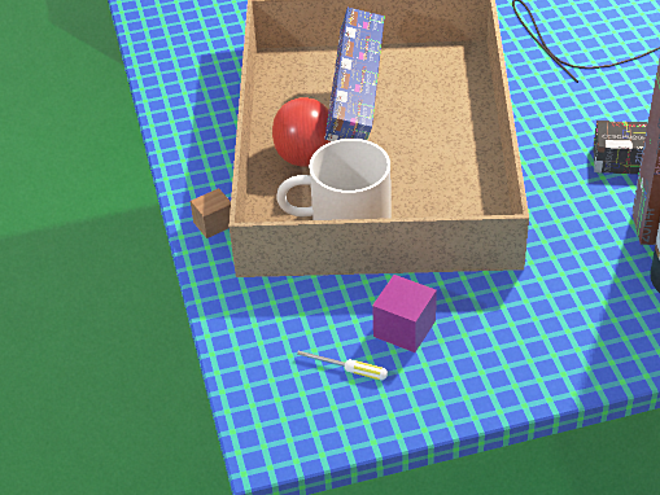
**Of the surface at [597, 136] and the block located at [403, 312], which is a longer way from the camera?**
the surface at [597, 136]

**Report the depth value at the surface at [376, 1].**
5.1 ft

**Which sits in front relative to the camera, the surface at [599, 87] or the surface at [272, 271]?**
the surface at [272, 271]

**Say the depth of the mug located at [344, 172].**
4.5 ft

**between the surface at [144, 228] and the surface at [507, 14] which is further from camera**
the surface at [144, 228]

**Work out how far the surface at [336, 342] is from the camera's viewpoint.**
4.1 ft

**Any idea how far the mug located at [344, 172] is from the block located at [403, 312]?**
0.7 ft

